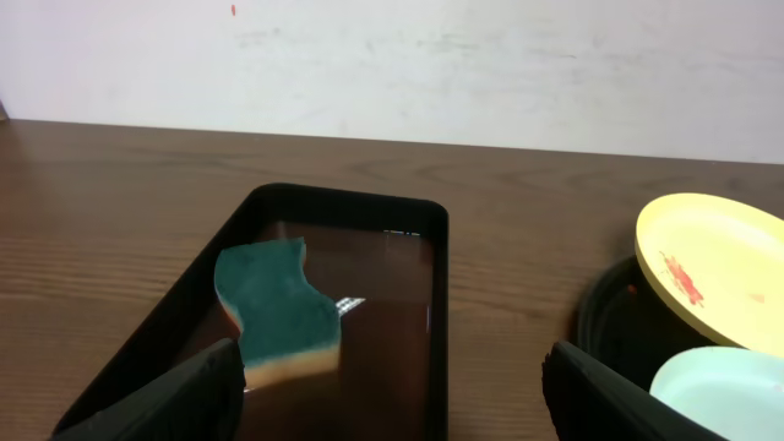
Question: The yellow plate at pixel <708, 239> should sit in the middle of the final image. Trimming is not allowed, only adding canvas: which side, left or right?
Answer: Right

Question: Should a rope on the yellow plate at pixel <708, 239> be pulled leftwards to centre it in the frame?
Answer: Yes

